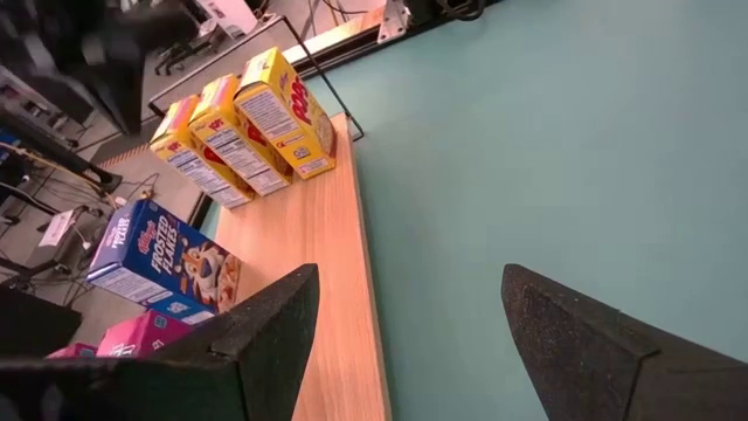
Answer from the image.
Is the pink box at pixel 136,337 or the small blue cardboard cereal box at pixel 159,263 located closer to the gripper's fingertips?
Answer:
pink box
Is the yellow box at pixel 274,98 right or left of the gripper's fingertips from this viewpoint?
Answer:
left
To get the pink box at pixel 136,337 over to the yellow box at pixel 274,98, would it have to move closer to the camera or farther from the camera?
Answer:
farther
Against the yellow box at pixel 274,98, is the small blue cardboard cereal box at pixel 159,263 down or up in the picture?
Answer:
down
